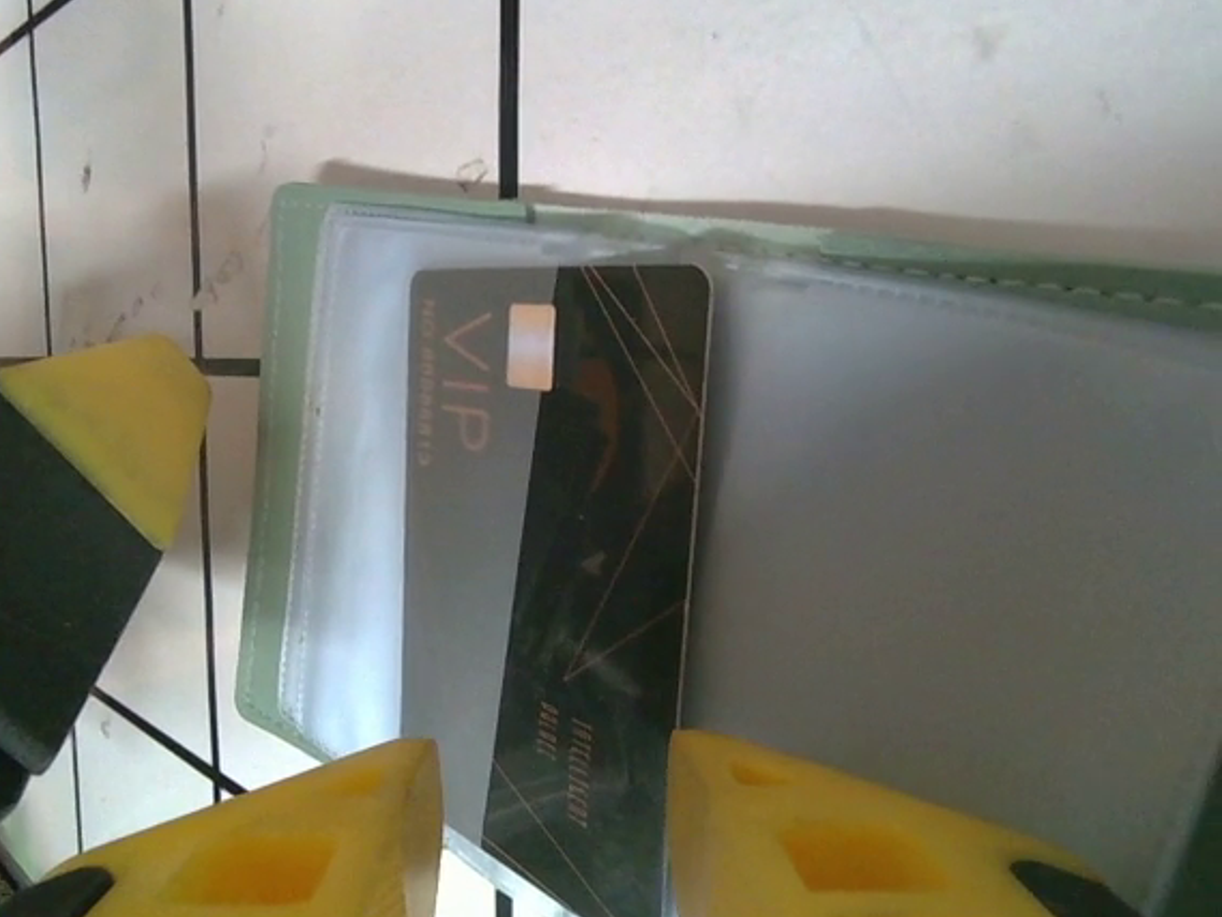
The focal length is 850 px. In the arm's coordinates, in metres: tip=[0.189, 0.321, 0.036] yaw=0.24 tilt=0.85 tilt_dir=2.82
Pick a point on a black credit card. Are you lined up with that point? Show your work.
Black credit card: pixel (600, 589)
Going straight down, the gripper lands at: (654, 735)
Error right in the picture ≈ -0.008 m
Error up in the picture ≈ 0.017 m
Picture right, in the arm's axes = (cos(yaw), sin(yaw)) = (cos(0.24), sin(0.24)) = (0.971, 0.238)
Picture up, in the arm's axes = (-sin(yaw), cos(yaw)) = (-0.238, 0.971)
Move = error right × picture right + error up × picture up = -0.008 × (0.971, 0.238) + 0.017 × (-0.238, 0.971) = (-0.012, 0.015) m
Goal = tip + move = (0.189, 0.321) + (-0.012, 0.015) = (0.177, 0.336) m
Distance to move = √((-0.012)² + 0.015²) = 0.019 m
Lined up (within 0.02 m)? 0.019 < 0.02, so yes
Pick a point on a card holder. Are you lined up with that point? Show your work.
Card holder: pixel (965, 503)
Going straight down, the gripper lands at: (654, 735)
Error right in the picture ≈ 0.034 m
Error up in the picture ≈ 0.031 m
Picture right, in the arm's axes = (cos(yaw), sin(yaw)) = (cos(0.24), sin(0.24)) = (0.971, 0.238)
Picture up, in the arm's axes = (-sin(yaw), cos(yaw)) = (-0.238, 0.971)
Move = error right × picture right + error up × picture up = 0.034 × (0.971, 0.238) + 0.031 × (-0.238, 0.971) = (0.026, 0.038) m
Goal = tip + move = (0.189, 0.321) + (0.026, 0.038) = (0.215, 0.359) m
Distance to move = √(0.026² + 0.038²) = 0.046 m
Lined up (within 0.02 m)? 0.046 ≥ 0.02, so no
